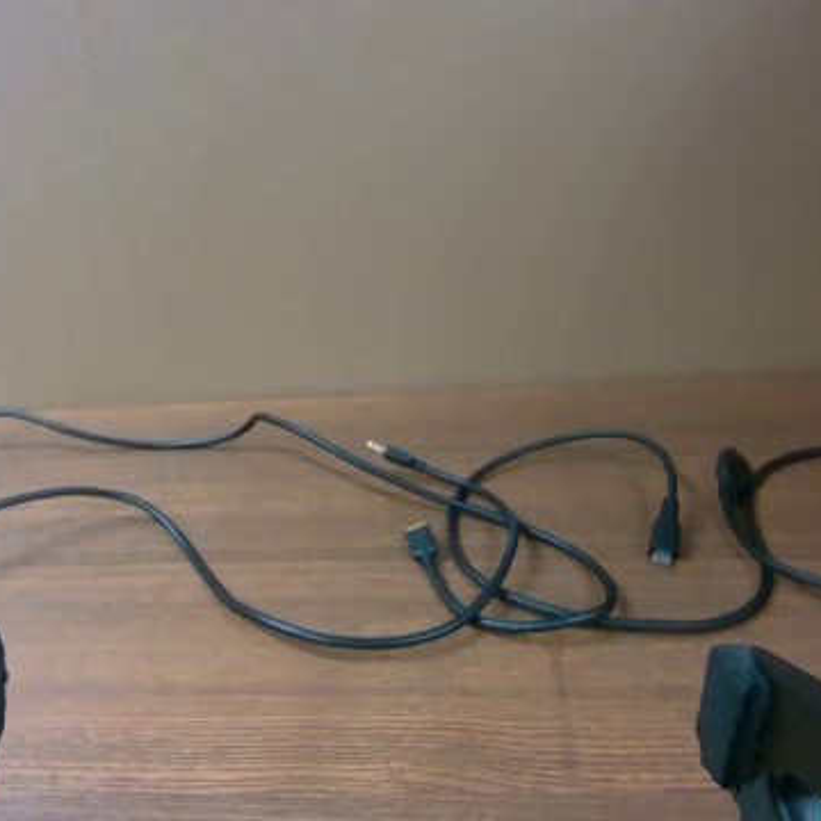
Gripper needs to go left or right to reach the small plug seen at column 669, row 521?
right

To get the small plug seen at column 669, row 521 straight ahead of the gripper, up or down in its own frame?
down

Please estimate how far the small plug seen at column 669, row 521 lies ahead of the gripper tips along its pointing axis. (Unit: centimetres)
28.0 cm

